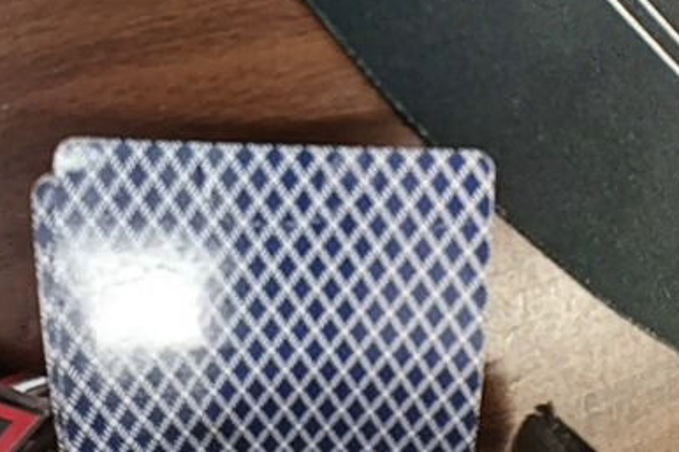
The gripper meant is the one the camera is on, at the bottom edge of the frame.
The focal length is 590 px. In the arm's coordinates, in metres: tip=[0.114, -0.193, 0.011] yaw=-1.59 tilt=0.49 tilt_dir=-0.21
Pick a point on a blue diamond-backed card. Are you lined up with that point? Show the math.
Blue diamond-backed card: pixel (264, 340)
Spot straight below the gripper: (316, 447)
Gap right in the picture ≈ -0.009 m
Gap up in the picture ≈ 0.027 m
Picture right, in the arm's axes = (cos(yaw), sin(yaw)) = (cos(-1.59), sin(-1.59)) = (-0.019, -1.000)
Picture up, in the arm's axes = (-sin(yaw), cos(yaw)) = (1.000, -0.019)
Move = gap right × picture right + gap up × picture up = -0.009 × (-0.019, -1.000) + 0.027 × (1.000, -0.019) = (0.027, 0.008) m
Target = tip + move = (0.114, -0.193) + (0.027, 0.008) = (0.141, -0.185) m
Length of the move = √(0.027² + 0.008²) = 0.028 m
Lined up (within 0.02 m)? 0.028 ≥ 0.02, so no
